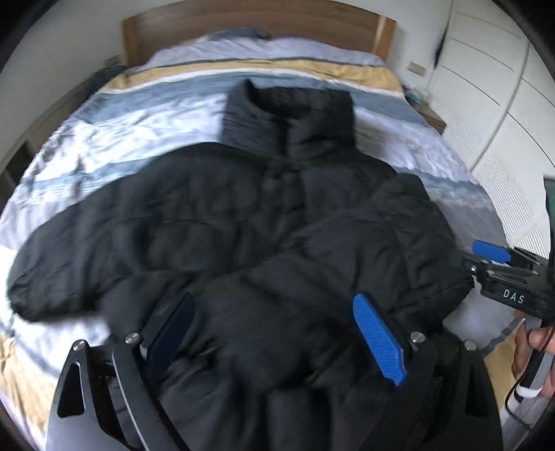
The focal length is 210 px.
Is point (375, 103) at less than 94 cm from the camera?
yes
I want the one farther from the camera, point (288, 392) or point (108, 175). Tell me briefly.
Probably point (108, 175).
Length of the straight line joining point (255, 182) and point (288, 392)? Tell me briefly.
It's about 25.7 cm.
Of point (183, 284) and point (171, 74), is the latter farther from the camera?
yes
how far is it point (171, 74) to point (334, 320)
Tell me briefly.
About 118.5 cm, straight-line.
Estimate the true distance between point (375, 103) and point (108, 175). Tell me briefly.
Roughly 92.0 cm in a straight line.
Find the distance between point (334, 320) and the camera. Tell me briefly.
Close to 16.7 cm.
